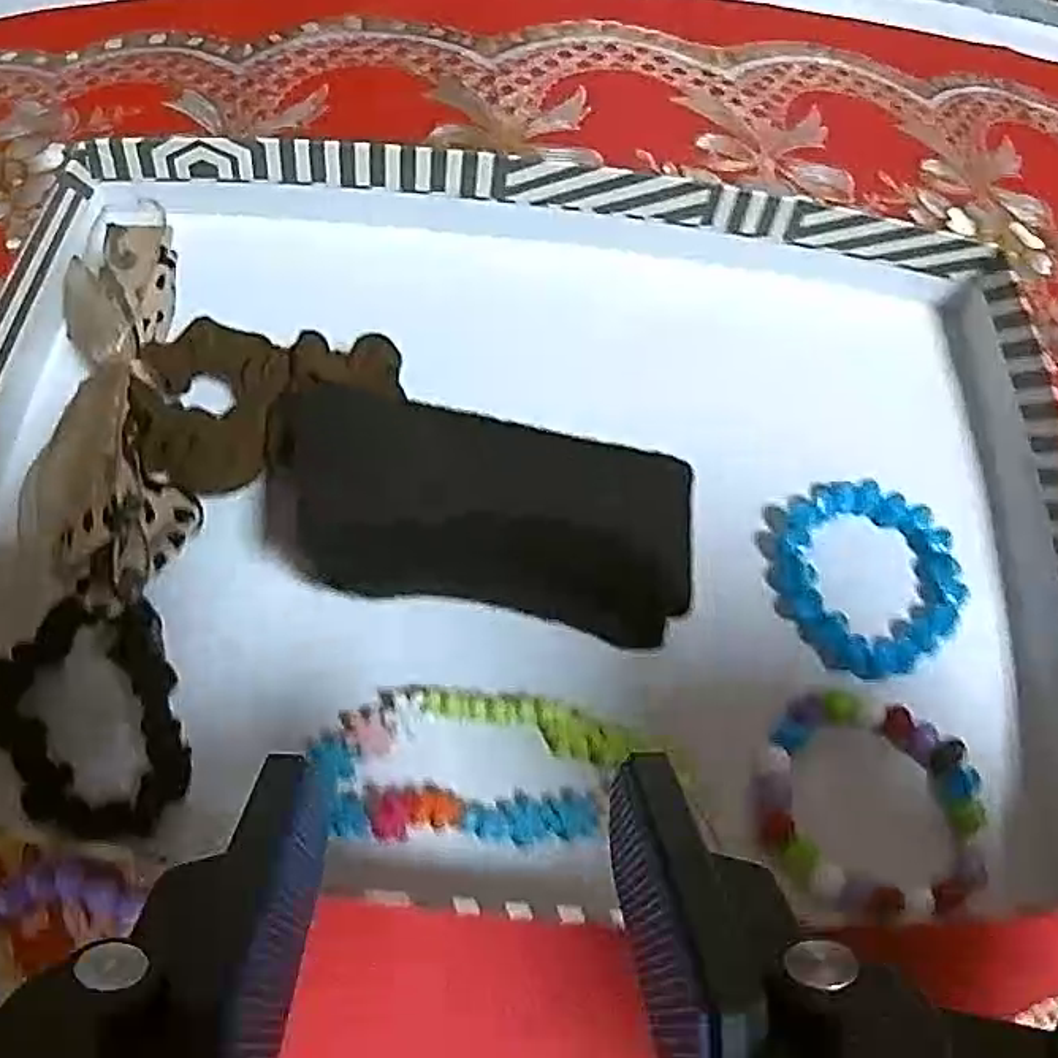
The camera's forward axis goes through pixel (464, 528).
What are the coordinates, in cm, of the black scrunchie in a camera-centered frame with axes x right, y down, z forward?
(-8.4, 3.2, 23.5)
